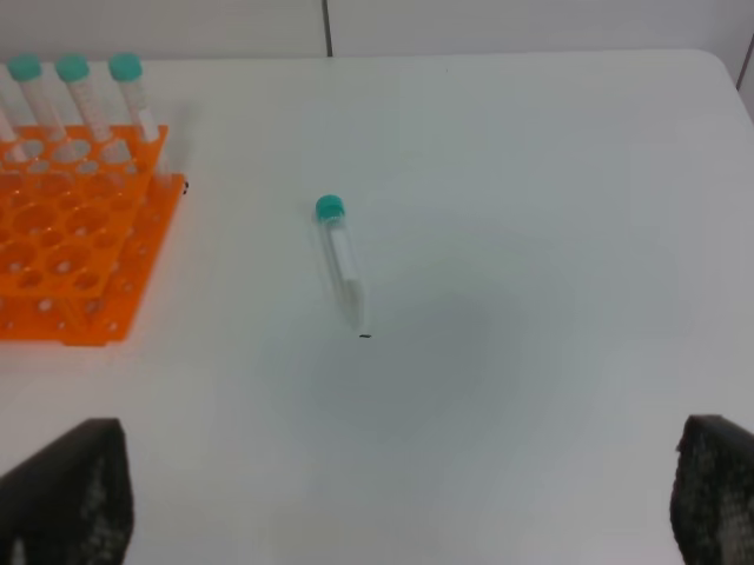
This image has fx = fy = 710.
Input: If the test tube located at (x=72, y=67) were pushed sideways toward the image's nearest edge, would it go right or left?
Output: Left
Input: Which half of the picture (left or right) would you mask so that the test tube stays visible?
Output: Right
Input: Nudging the teal-green cap located at (x=124, y=65) so it sits further from the image's vertical centre line means moving it which way, left or right?
Output: Left
Input: Pushing the teal-green cap located at (x=124, y=65) from its left side in the image, would it travel toward the edge or the middle of the photo?
Output: The middle
